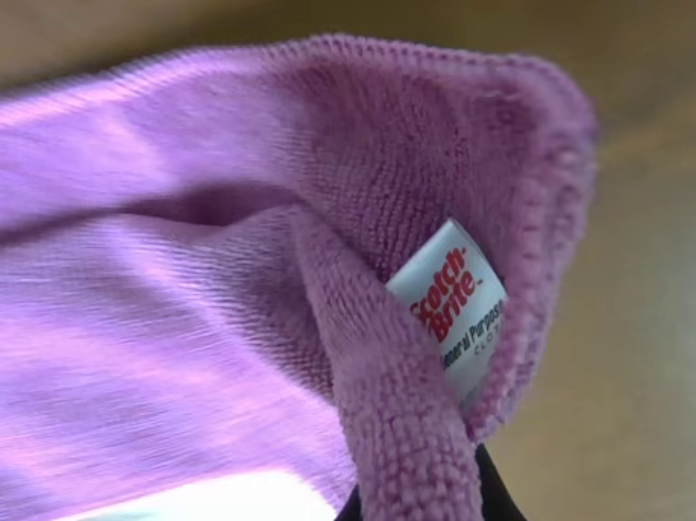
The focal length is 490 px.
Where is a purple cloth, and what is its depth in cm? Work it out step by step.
Pixel: (194, 197)
Edges: (267, 47), (267, 467)
Span in pixels = 467 - 47 = 420 px
True span ≈ 13.0 cm
Depth = focal length · true span / span in pixels = 490 · 13.0 / 420 = 15.2 cm
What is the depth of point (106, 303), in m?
0.141
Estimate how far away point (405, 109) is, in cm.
12.8
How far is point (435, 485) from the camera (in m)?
0.065
